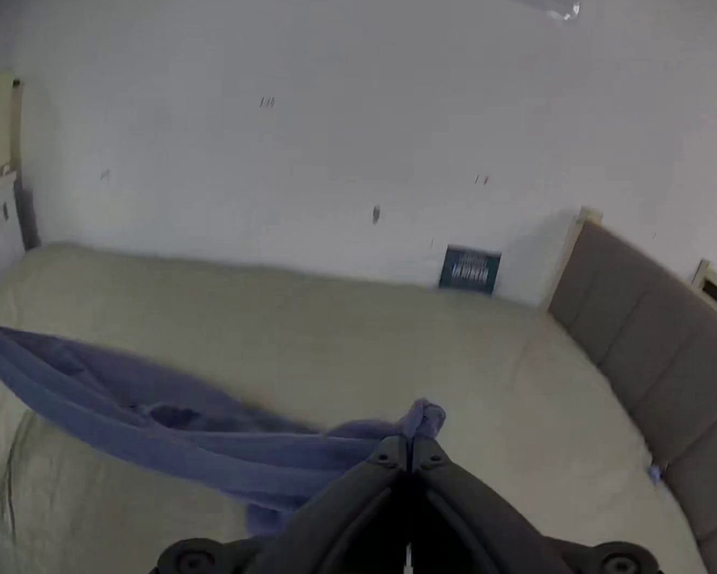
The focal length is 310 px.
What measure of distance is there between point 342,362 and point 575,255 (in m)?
0.703

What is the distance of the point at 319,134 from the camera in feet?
2.490

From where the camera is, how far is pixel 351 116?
0.730 m

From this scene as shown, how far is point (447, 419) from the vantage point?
43.2cm

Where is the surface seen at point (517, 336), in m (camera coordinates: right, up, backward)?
(0.364, -0.113, -0.635)

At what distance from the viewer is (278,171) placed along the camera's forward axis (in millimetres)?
811

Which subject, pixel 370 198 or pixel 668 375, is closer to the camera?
pixel 668 375

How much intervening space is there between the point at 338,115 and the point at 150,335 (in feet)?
2.185

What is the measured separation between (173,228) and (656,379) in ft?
4.331

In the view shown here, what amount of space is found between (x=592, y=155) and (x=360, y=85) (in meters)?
0.694

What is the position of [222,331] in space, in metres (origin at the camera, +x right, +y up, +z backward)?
(-0.263, -0.081, -0.556)

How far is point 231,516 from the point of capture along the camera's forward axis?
24.7cm

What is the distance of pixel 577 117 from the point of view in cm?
63.6

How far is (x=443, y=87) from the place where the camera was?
0.667 metres

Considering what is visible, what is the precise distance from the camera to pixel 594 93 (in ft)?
1.927

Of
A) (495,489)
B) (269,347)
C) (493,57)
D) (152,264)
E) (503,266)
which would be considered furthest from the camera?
(503,266)

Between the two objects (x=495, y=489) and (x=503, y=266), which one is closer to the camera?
(x=495, y=489)

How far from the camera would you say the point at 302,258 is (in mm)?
933

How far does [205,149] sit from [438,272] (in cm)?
79.6

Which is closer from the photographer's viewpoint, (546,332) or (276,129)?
(546,332)

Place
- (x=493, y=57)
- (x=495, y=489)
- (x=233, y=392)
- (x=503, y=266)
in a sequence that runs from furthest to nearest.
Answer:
(x=503, y=266)
(x=493, y=57)
(x=233, y=392)
(x=495, y=489)

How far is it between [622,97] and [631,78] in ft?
0.259

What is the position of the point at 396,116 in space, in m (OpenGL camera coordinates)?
(0.084, 0.441, -0.720)
